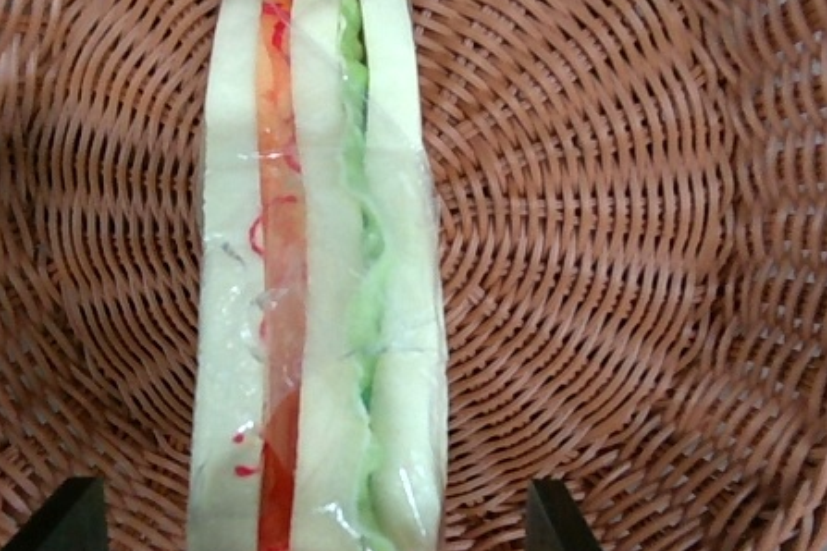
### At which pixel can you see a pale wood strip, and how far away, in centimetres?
pale wood strip not visible

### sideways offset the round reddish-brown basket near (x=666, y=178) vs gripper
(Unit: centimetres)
9.7 right

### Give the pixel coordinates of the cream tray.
cream tray not found

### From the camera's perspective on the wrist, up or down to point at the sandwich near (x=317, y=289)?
up

